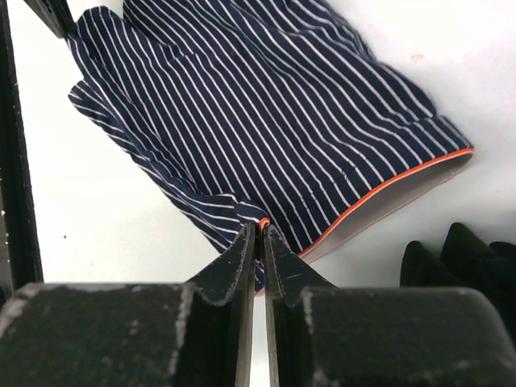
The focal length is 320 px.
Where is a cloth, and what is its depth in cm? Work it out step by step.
Position in the image: (259, 110)
Endpoints: (165, 194), (342, 18)
Apparent span = √((342 − 165)² + (194 − 18)²) = 250 px
Real span ≈ 16.6 cm
Depth = focal length × real span ÷ apparent span = 320 × 16.6 ÷ 250 = 21.2 cm
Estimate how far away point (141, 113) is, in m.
0.24
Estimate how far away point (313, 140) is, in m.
0.20
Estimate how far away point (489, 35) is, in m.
0.17
